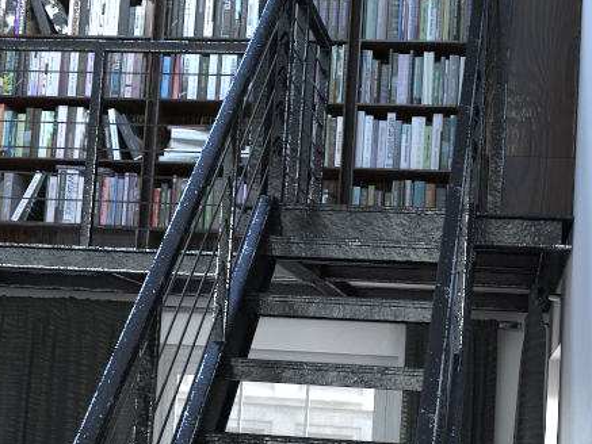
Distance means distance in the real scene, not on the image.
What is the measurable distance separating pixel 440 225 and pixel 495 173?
22 cm

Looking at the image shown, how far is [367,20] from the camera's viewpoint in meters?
5.37

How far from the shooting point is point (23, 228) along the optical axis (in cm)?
564

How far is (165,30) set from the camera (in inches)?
218

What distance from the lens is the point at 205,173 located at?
2.64 m

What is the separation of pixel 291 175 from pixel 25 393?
7.02 feet

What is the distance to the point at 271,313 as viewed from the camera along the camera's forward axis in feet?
10.0

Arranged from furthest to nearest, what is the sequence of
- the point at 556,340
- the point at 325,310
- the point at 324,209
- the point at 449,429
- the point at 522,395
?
the point at 556,340 → the point at 522,395 → the point at 324,209 → the point at 325,310 → the point at 449,429

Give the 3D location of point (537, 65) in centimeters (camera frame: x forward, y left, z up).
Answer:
(343, -69, 44)

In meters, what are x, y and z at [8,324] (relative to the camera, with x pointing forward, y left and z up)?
(5.60, 1.33, -0.48)

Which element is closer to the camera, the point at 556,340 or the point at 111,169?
the point at 556,340

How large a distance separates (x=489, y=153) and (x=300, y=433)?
2529 mm

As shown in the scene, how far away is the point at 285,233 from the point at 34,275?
260 centimetres

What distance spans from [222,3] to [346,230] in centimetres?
244

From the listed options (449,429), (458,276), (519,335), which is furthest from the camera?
(519,335)

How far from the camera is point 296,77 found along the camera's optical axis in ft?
13.5

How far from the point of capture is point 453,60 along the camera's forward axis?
5264 millimetres

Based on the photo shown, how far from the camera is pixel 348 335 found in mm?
5423

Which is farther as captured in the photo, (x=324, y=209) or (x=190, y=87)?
(x=190, y=87)

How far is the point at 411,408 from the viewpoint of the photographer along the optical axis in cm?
521

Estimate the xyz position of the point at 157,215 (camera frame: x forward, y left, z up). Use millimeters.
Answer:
(5391, 615, 25)

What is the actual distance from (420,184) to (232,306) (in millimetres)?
2377

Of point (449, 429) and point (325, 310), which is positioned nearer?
point (449, 429)
